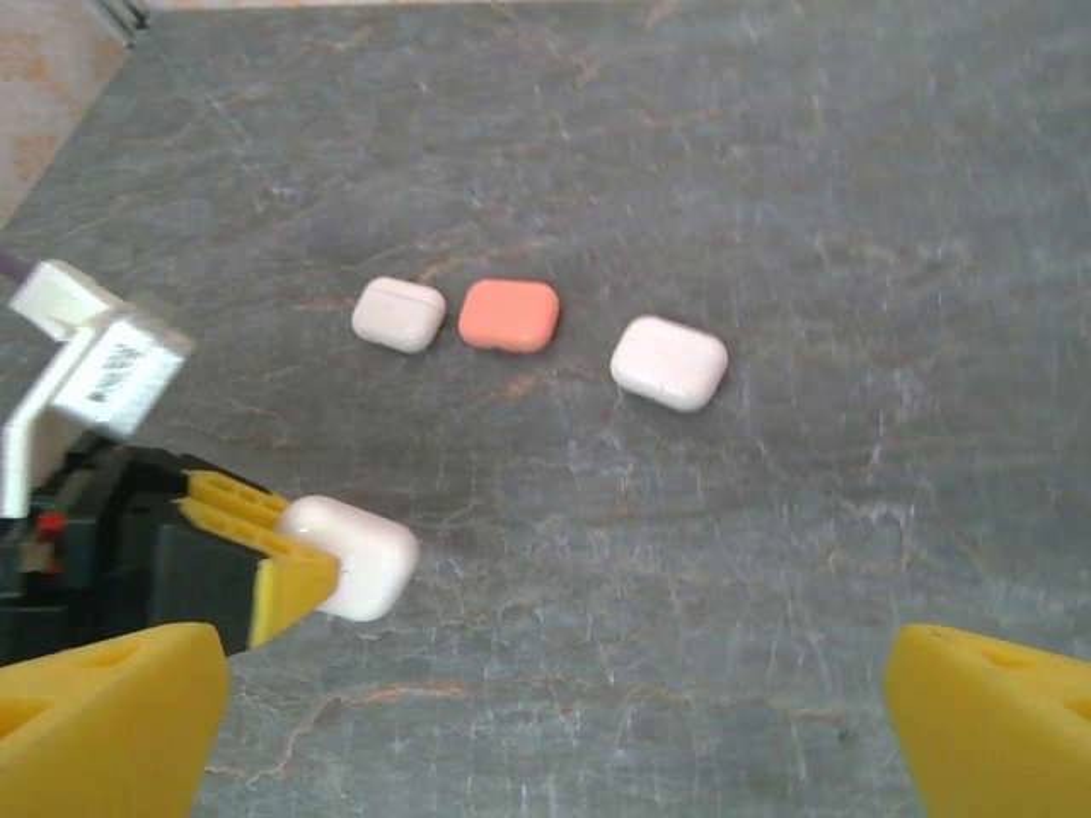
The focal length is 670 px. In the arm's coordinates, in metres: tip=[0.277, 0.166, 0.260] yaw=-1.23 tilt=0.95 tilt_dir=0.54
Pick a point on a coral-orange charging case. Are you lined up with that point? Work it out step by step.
Coral-orange charging case: pixel (508, 316)
Spot straight below the gripper: (693, 713)
Offset right in the image ≈ -0.085 m
Offset up in the image ≈ 0.214 m
Image right, in the arm's axes = (cos(yaw), sin(yaw)) = (cos(-1.23), sin(-1.23)) = (0.334, -0.942)
Image up, in the arm's axes = (-sin(yaw), cos(yaw)) = (0.942, 0.334)
Move = offset right · image right + offset up · image up = -0.085 · (0.334, -0.942) + 0.214 · (0.942, 0.334) = (0.173, 0.152) m
New position = tip + move = (0.277, 0.166) + (0.173, 0.152) = (0.450, 0.318) m
Distance to move = √(0.173² + 0.152²) = 0.230 m
Lined up (within 0.02 m)? 0.230 ≥ 0.02, so no
